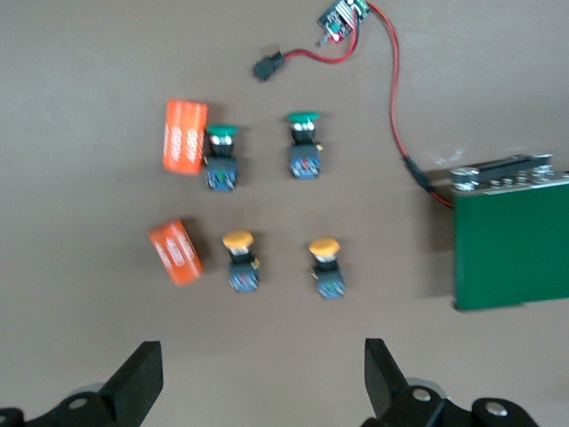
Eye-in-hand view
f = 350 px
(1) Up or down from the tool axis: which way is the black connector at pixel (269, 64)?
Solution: To aim directly at the black connector at pixel (269, 64), the end effector must shift, in its own frame, up.
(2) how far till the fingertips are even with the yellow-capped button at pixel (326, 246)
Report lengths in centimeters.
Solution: Still 29.0 centimeters.
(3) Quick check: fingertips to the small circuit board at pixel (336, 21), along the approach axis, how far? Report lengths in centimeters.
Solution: 24.8 centimeters forward.
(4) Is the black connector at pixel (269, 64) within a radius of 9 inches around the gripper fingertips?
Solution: no
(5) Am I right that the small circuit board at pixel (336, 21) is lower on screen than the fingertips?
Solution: No.
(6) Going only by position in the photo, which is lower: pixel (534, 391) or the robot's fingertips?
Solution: Pixel (534, 391) is lower in the photo.
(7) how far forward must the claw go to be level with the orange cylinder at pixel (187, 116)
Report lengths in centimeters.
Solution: Still 24.6 centimeters.
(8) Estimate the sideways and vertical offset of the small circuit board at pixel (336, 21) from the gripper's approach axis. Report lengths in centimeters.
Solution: You'd move 6.6 centimeters to the right and 26.3 centimeters up.
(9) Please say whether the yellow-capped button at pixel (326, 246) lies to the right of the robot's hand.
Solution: yes
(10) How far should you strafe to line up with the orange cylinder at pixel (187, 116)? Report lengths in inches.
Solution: Close to 4.2 inches to the left.
